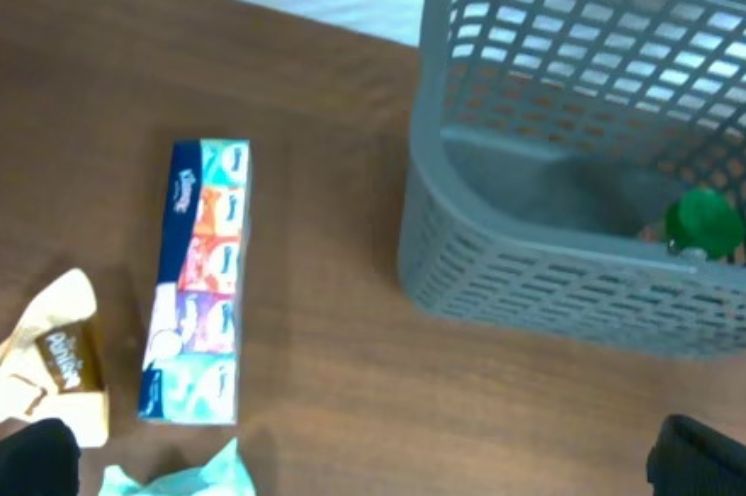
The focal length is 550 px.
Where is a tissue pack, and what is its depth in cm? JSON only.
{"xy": [194, 330], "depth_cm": 46.3}
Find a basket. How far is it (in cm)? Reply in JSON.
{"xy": [644, 73], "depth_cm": 55.3}
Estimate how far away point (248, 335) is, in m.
0.529
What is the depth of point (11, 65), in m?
0.599
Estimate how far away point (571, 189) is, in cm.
64.6
